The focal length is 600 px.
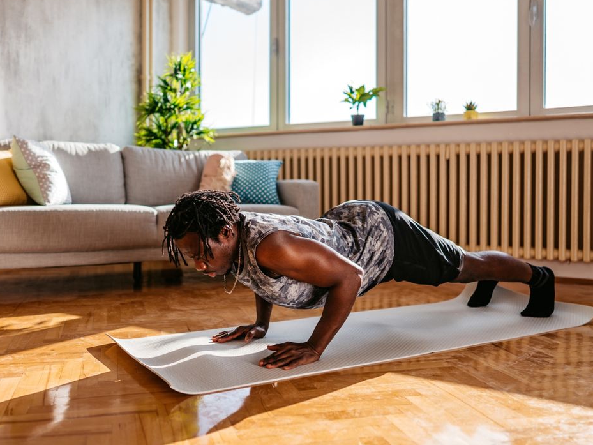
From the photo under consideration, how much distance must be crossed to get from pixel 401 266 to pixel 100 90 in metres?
3.56

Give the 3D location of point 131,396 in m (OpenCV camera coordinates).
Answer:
(-0.43, 0.45, 1.58)

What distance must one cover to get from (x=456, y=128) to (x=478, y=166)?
1.02 ft

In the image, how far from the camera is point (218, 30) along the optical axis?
17.2 feet

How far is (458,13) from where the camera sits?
4167 millimetres

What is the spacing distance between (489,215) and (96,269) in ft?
8.78

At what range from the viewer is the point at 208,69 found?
5305 millimetres

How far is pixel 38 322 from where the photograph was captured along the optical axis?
2.49m

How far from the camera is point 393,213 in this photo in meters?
2.05

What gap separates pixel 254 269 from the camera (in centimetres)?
172

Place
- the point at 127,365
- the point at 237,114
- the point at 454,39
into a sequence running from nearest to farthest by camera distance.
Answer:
1. the point at 127,365
2. the point at 454,39
3. the point at 237,114

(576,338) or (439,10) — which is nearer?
(576,338)

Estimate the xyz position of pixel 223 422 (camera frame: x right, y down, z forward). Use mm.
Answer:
(-169, 460, 1391)

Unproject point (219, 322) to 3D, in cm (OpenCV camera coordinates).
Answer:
(-32, 41, 249)

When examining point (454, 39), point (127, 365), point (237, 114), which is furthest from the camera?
point (237, 114)

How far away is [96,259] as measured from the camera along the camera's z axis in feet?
10.4

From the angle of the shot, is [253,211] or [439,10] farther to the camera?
[439,10]

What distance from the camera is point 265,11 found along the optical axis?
16.4ft

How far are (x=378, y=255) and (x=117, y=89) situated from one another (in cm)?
364

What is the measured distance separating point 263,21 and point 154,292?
9.03 ft

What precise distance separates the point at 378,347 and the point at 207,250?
737 millimetres

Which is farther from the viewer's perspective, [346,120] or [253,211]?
[346,120]

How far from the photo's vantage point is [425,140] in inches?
162
